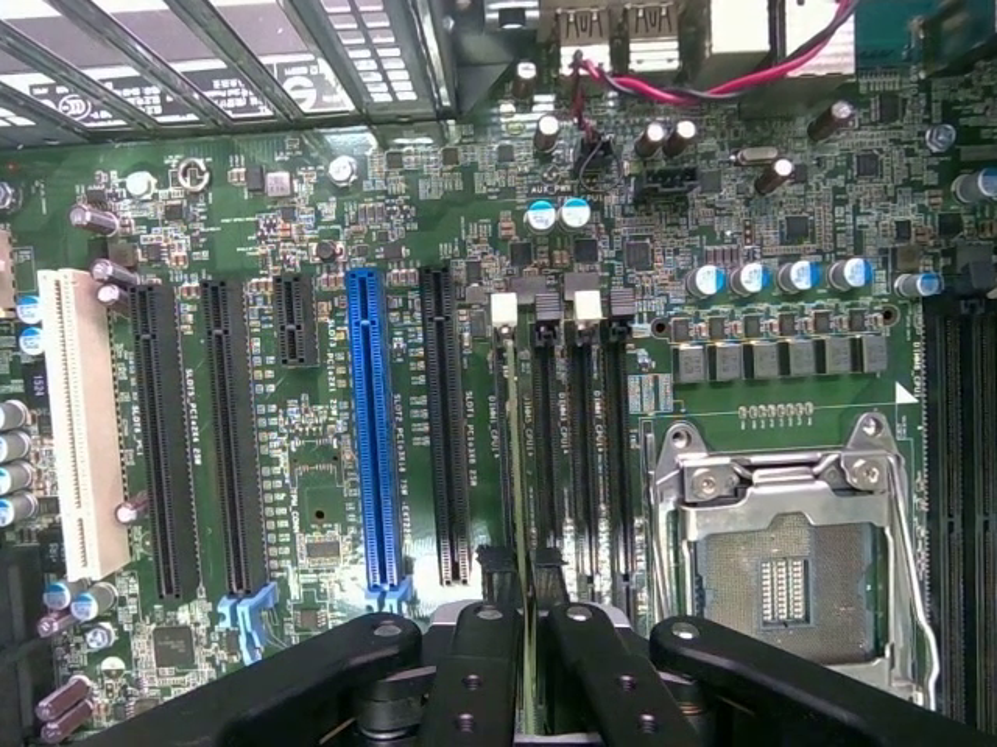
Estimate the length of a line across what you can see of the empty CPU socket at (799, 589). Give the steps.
Real size ≈ 4.6 cm
Opposite edges: (704, 589), (860, 589)
Apparent size = 860 - 704 = 156 px
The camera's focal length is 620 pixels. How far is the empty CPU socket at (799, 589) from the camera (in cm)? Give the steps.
Depth = focal length × real size / apparent size = 620 × 4.6 / 156 = 18.3 cm
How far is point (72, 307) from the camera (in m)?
0.164
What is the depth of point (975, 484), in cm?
17.6
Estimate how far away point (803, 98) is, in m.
0.160
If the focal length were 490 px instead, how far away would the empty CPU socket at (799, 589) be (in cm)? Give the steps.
Depth = focal length × real size / apparent size = 490 × 4.6 / 156 = 14.4 cm
